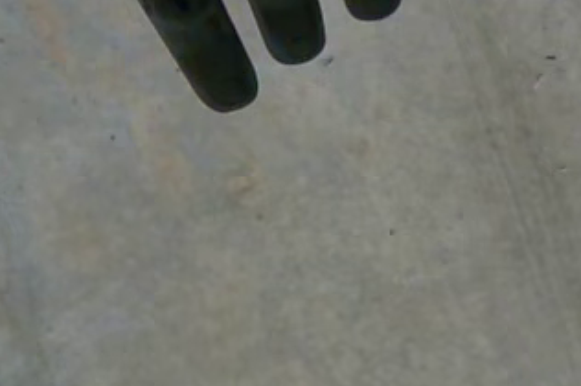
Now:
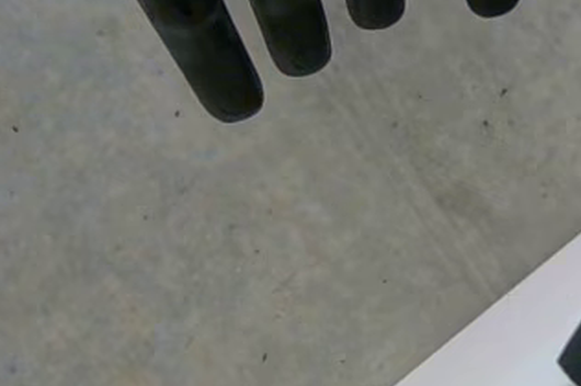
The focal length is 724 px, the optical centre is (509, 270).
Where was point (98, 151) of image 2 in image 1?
[319, 251]
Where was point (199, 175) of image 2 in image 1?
[395, 290]
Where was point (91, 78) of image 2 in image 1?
[331, 187]
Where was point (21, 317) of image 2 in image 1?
[216, 377]
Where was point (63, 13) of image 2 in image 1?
[326, 128]
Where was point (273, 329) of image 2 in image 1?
out of view
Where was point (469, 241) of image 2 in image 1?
out of view
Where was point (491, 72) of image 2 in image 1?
out of view
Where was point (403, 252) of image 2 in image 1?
out of view
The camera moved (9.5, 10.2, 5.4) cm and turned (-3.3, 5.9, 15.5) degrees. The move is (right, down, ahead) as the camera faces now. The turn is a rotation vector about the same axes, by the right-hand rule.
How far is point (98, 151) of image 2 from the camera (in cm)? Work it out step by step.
Same point in image 1: (319, 251)
Lens distortion: small
Without the rotation = (319, 251) rotated by (3.3, -5.9, -15.5) degrees = (234, 272)
Shift in x = 234 − 98 = 136 px
Pixels from centre = 234 − 509 = -275 px
Depth = (focal length × move right − pixels from centre × move ahead) ÷ shift = (724 × 9.5 − (-275) × 5.4) ÷ 136 = (6878 − (-1485)) ÷ 136 = 8363 ÷ 136 = 61.5 cm
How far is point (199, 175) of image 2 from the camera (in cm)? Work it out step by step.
Same point in image 1: (395, 290)
Lens distortion: small
Without the rotation = (395, 290) rotated by (3.3, -5.9, -15.5) degrees = (322, 289)
Shift in x = 322 − 199 = 123 px
Pixels from centre = 322 − 509 = -187 px
Depth = (focal length × move right − pixels from centre × move ahead) ÷ shift = (724 × 9.5 − (-187) × 5.4) ÷ 123 = (6878 − (-1009.8)) ÷ 123 = 7887.8 ÷ 123 = 64.1 cm
